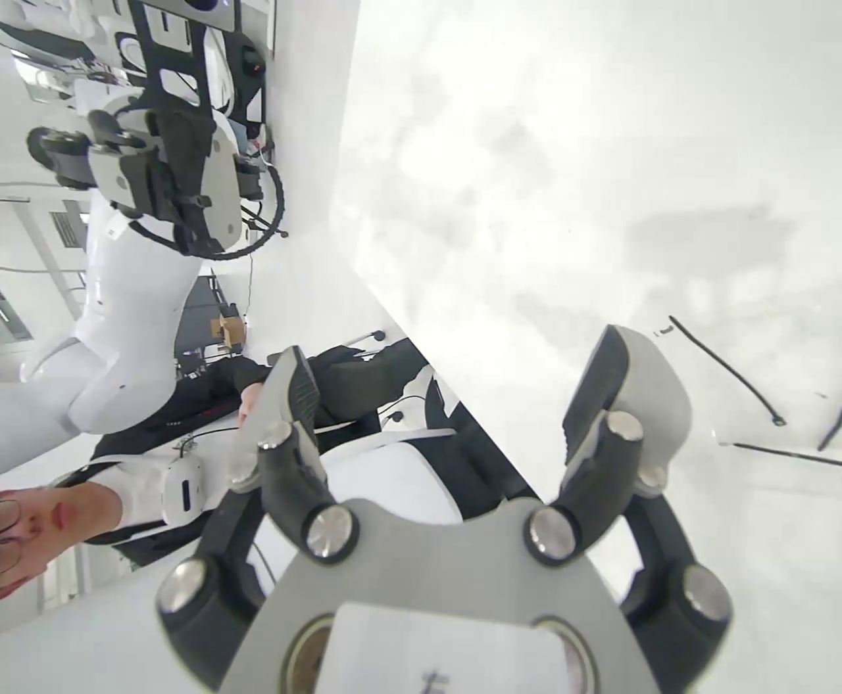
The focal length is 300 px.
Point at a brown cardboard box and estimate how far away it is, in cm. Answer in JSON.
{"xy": [232, 328], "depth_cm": 390.5}
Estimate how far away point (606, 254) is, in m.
0.218
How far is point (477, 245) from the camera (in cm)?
29.7
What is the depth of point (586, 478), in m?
0.067
